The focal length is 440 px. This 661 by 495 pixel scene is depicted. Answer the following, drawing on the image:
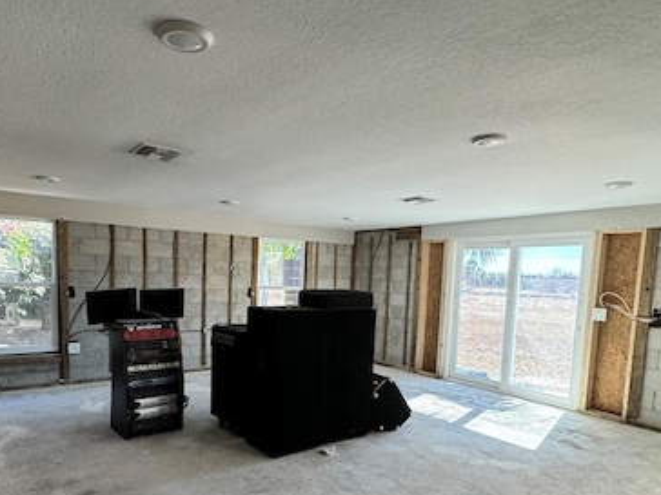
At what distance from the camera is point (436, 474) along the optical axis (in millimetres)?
3209

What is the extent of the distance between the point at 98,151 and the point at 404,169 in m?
2.34

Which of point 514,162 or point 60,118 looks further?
point 514,162

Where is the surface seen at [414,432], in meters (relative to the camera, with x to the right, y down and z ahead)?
(0.80, 1.83, 4.14)

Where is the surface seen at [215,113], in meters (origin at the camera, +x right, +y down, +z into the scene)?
(-0.65, -0.71, 2.50)

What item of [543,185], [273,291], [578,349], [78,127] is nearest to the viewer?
[78,127]

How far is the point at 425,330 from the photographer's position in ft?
23.1

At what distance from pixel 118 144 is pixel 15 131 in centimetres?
62

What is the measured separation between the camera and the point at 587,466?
358cm

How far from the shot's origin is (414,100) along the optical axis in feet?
7.80

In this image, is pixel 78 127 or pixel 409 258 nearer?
pixel 78 127

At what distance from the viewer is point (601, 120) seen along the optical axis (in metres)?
2.67

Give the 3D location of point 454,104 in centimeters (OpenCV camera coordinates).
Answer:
(60, -68, 243)

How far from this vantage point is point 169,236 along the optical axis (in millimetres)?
6035

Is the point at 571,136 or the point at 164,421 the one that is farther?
the point at 164,421

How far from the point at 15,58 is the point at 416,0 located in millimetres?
1621

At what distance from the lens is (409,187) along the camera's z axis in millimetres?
4425

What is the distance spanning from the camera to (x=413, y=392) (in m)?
5.75

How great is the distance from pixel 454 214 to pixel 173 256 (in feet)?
12.6

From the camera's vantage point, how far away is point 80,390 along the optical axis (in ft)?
15.9

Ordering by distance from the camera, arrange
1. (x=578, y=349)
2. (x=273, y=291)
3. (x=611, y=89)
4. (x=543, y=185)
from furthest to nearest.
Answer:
1. (x=273, y=291)
2. (x=578, y=349)
3. (x=543, y=185)
4. (x=611, y=89)

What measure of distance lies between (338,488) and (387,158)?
241cm

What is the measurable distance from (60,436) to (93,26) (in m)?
3.35
